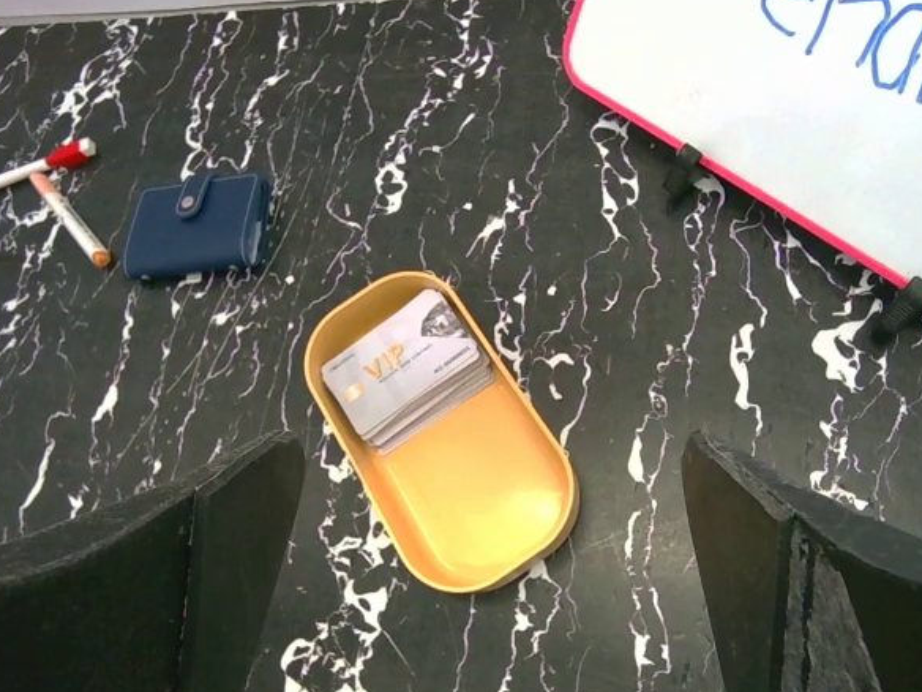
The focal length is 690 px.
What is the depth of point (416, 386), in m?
0.402
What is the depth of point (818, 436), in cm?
37.8
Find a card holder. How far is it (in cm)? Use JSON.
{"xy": [199, 220], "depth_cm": 49.3}
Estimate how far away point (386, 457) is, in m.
0.417
